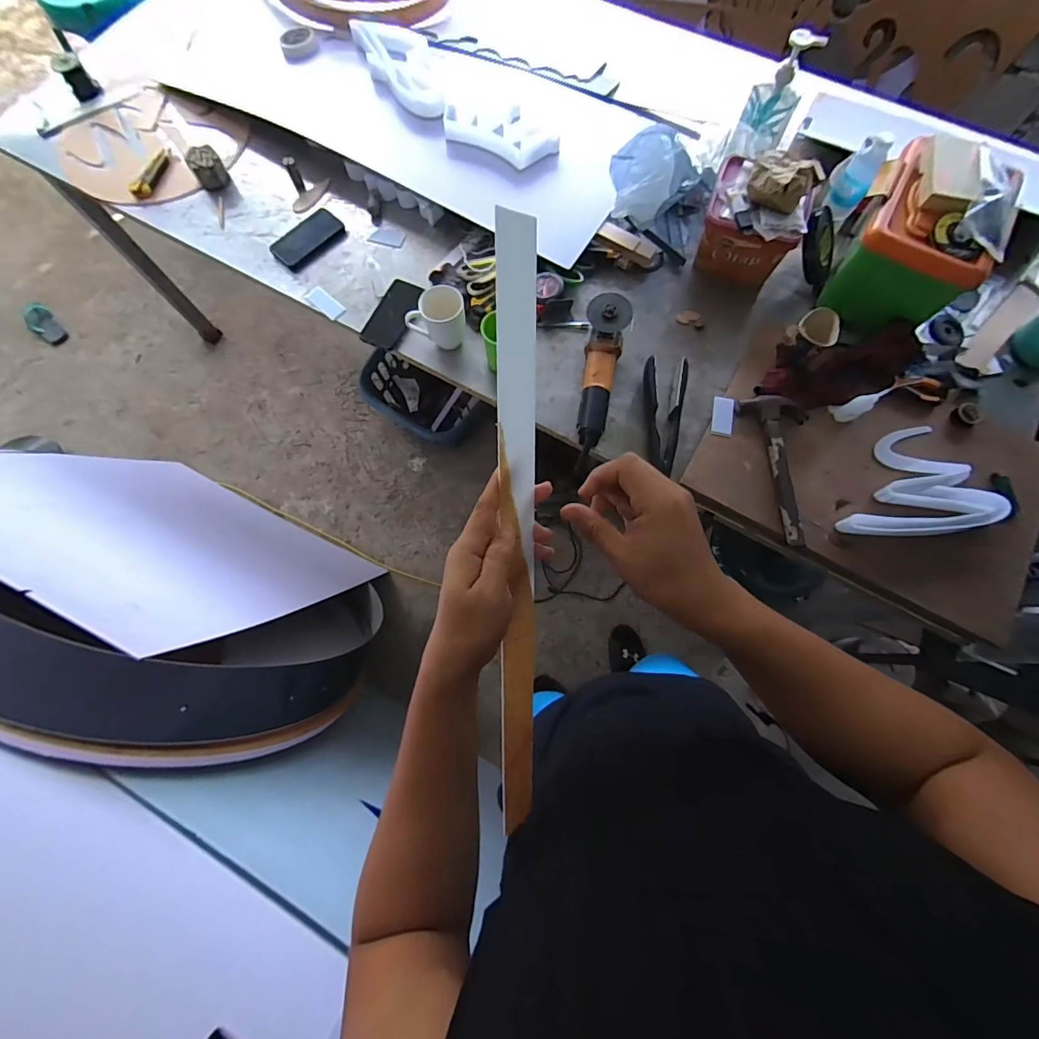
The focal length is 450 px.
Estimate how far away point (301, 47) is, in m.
1.115
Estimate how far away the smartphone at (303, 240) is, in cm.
102.9
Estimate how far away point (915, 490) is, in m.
0.801
